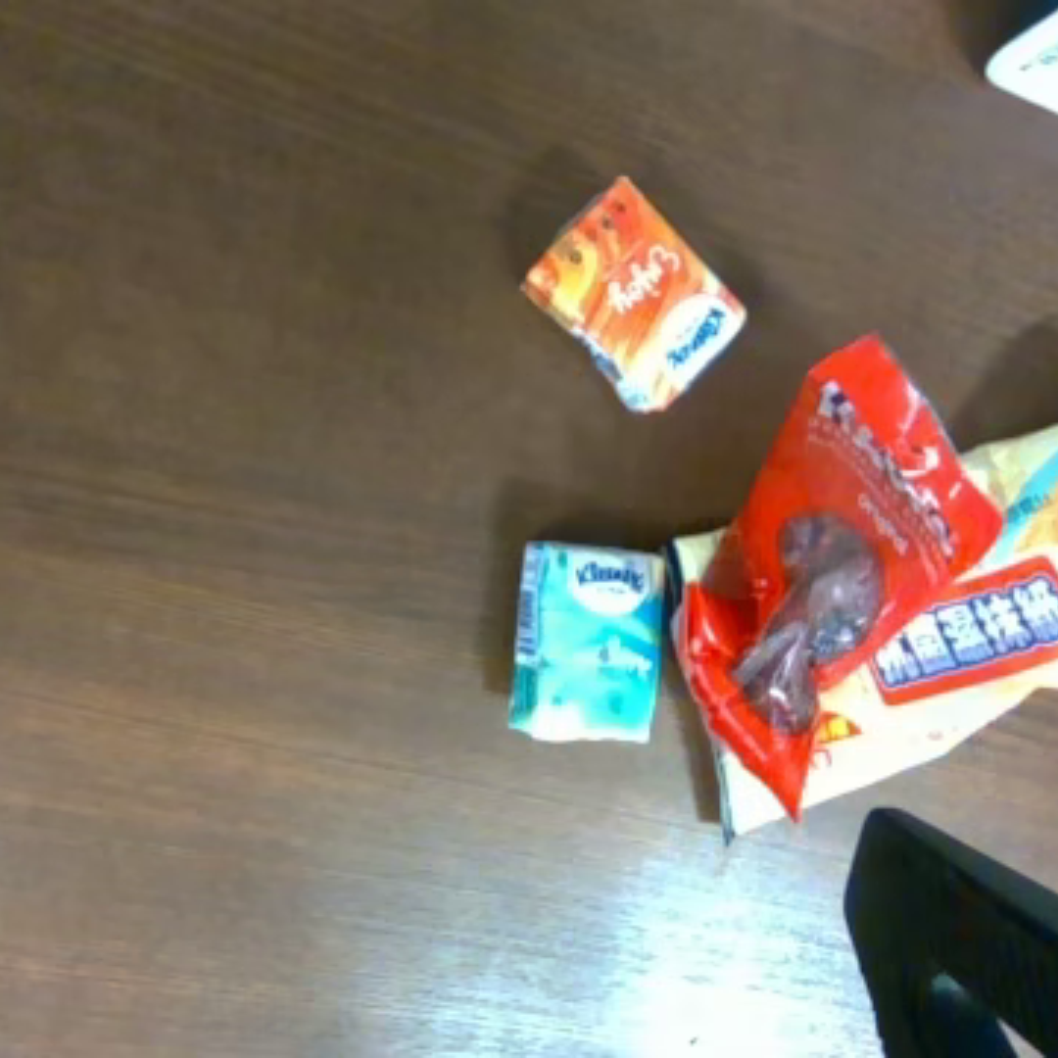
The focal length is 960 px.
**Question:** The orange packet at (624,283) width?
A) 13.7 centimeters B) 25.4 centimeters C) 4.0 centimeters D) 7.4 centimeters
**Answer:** D

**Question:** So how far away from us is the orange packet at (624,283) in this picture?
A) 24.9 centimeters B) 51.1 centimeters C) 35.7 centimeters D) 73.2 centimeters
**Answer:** C

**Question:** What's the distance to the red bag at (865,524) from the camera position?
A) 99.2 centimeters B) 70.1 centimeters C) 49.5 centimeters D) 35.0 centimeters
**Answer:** D

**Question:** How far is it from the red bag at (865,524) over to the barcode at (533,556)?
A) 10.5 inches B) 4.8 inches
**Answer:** B

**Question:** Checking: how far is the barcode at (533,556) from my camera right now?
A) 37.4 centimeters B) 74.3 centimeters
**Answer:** A

